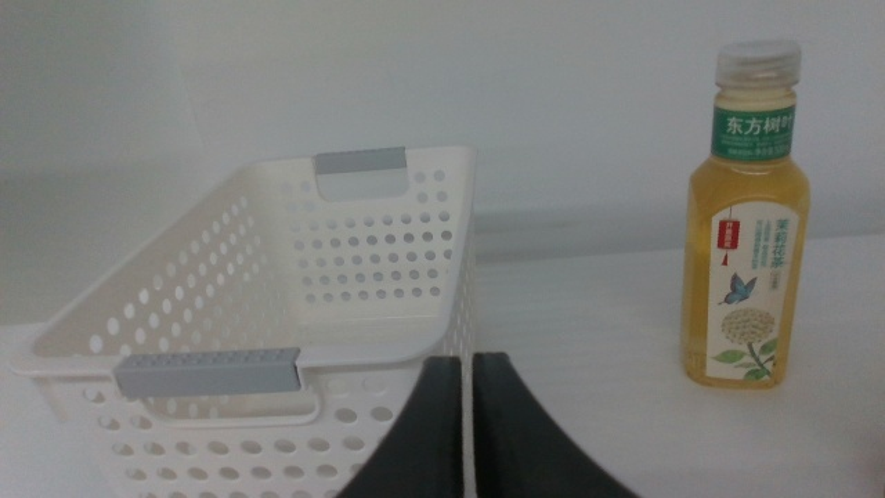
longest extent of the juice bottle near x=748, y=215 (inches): 7.9
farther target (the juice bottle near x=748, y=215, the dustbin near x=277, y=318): dustbin
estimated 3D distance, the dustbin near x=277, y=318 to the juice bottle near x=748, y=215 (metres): 0.344
